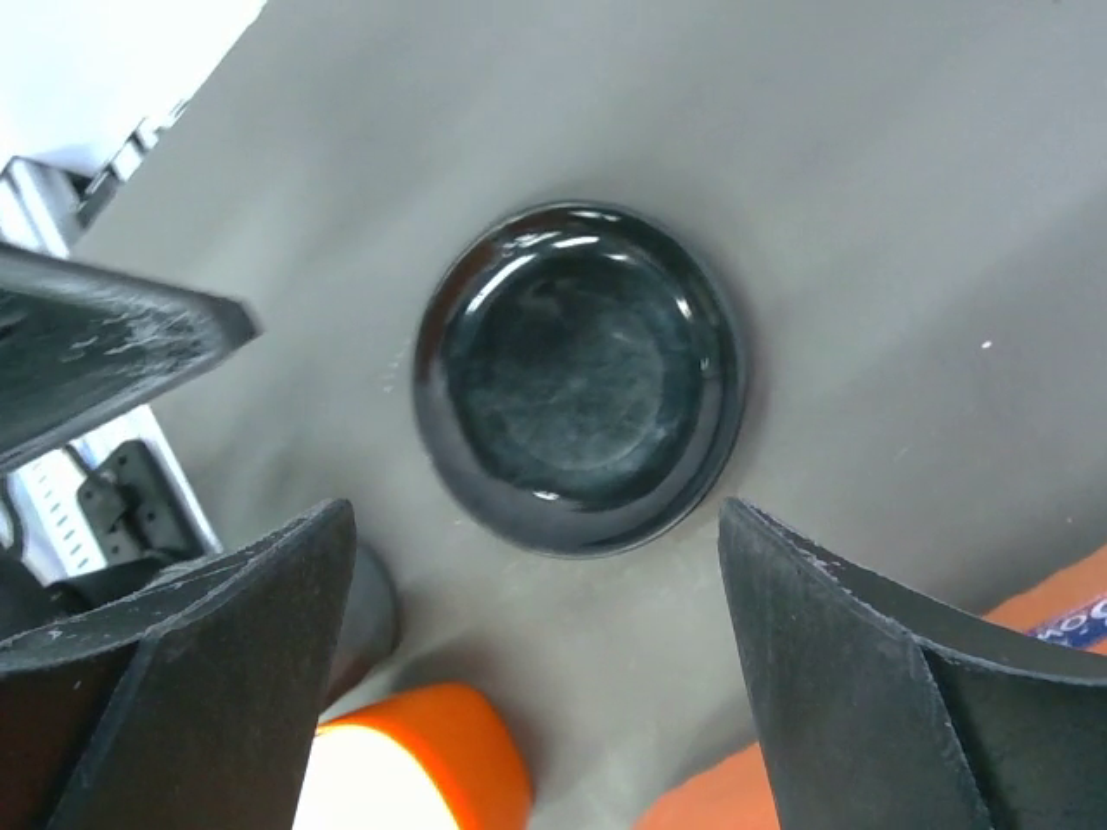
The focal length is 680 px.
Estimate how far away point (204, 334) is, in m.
0.137
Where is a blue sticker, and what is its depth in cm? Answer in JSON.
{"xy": [1081, 626], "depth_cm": 17.1}
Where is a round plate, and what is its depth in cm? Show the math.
Location: (582, 355)
Edges: (458, 261), (698, 501)
Size in pixels = √((698 - 458)² + (501 - 261)²) = 339 px
Actual size ≈ 14.5 cm
Depth = focal length × actual size / size in pixels = 680 × 14.5 / 339 = 29.1 cm
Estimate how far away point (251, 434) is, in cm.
37.7
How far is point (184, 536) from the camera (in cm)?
39.4
